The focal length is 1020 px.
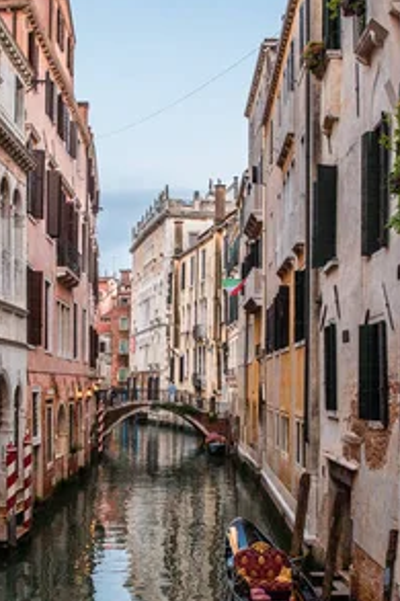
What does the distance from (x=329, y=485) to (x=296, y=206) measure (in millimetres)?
6565

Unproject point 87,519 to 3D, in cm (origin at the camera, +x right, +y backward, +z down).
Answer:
(-260, -2316, 506)

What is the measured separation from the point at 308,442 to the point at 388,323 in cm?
689

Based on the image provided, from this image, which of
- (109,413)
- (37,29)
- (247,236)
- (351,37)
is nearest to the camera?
(351,37)

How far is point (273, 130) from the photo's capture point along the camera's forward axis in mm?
27513

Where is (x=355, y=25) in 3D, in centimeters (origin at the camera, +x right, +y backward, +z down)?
(210, -1417, -370)

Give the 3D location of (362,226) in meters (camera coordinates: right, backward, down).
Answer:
(2.04, -13.11, -0.93)

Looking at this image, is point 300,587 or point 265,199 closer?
point 300,587

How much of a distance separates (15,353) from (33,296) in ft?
7.87

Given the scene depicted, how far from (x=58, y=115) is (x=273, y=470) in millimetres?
11245

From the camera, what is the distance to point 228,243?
48.1 metres

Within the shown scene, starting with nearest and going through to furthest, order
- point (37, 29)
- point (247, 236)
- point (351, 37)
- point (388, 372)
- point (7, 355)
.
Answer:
point (388, 372) → point (351, 37) → point (7, 355) → point (37, 29) → point (247, 236)

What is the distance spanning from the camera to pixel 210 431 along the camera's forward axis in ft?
142

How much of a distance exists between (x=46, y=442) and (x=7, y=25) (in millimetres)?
9905

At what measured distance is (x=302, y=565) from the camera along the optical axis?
15856mm

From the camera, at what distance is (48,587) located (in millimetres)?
15554

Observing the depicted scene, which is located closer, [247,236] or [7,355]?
[7,355]

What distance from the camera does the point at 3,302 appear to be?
19.7 metres

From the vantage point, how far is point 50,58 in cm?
2580

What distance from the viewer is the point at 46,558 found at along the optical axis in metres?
17.9

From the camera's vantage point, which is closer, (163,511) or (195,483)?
(163,511)

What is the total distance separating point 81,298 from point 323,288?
59.2 feet

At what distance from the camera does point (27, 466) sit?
20008mm
